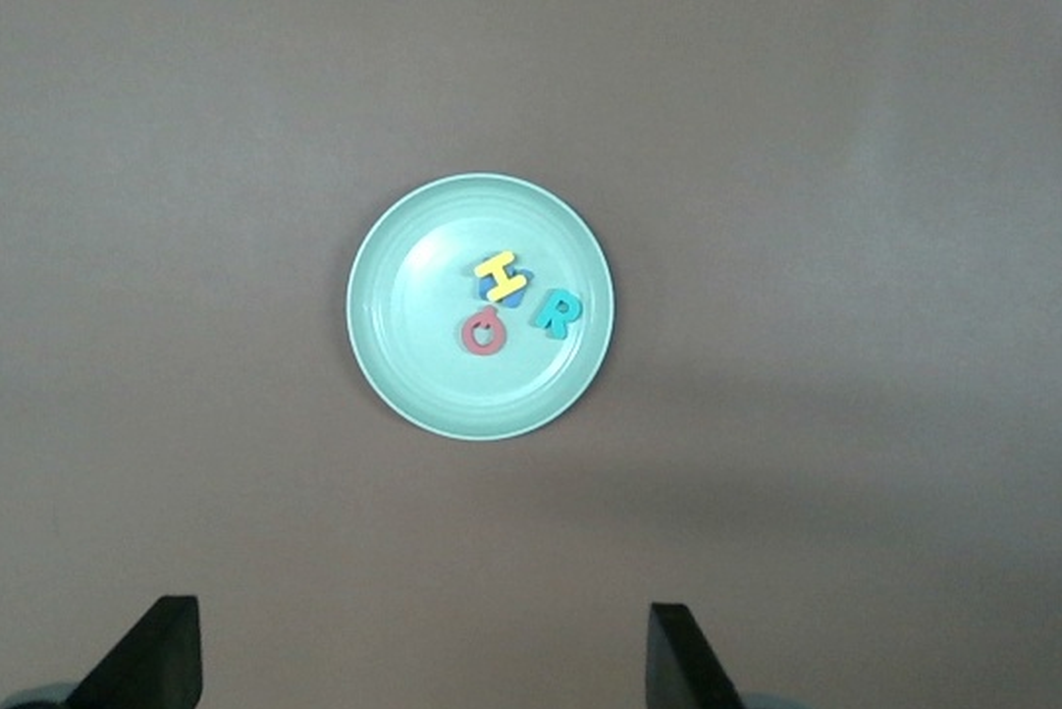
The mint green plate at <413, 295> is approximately 20 centimeters in width.
